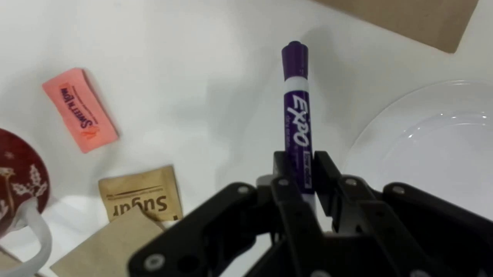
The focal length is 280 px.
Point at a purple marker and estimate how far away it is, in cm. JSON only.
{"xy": [297, 126], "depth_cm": 16.7}
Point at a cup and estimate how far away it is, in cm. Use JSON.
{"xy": [24, 182], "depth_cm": 20.9}
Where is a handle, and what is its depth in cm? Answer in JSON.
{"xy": [28, 214], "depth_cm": 20.8}
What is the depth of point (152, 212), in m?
0.233
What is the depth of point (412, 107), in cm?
22.2
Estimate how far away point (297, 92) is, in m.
0.174
